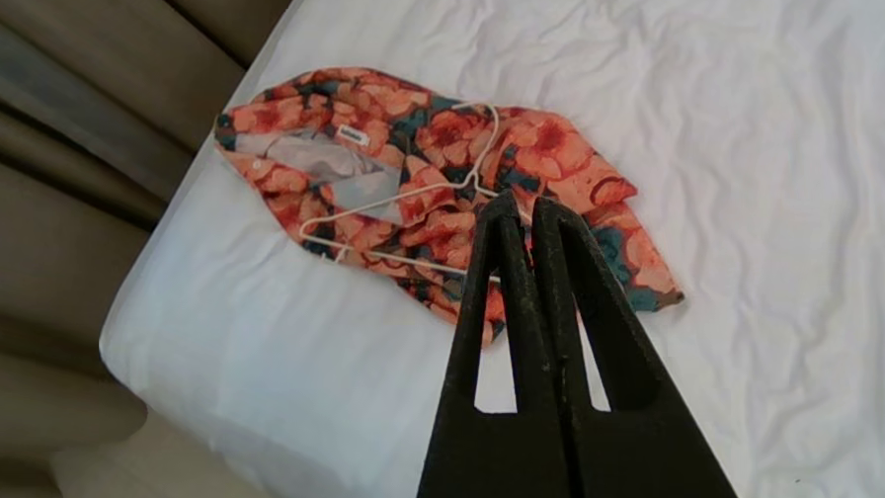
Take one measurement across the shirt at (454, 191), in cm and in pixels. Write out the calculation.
Physical span ~ 27.8 cm
Edges: (426, 307), (476, 103)
Apparent span = sqrt((476 - 426)**2 + (307 - 103)**2) = 210 px
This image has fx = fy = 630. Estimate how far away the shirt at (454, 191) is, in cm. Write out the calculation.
Distance = focal length * physical span / apparent span = 630 * 27.8 / 210 = 83.4 cm
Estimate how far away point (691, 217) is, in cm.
71.9
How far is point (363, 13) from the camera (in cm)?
95.6
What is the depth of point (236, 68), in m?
1.367
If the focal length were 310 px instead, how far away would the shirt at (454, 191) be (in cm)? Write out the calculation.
Distance = focal length * physical span / apparent span = 310 * 27.8 / 210 = 41.0 cm
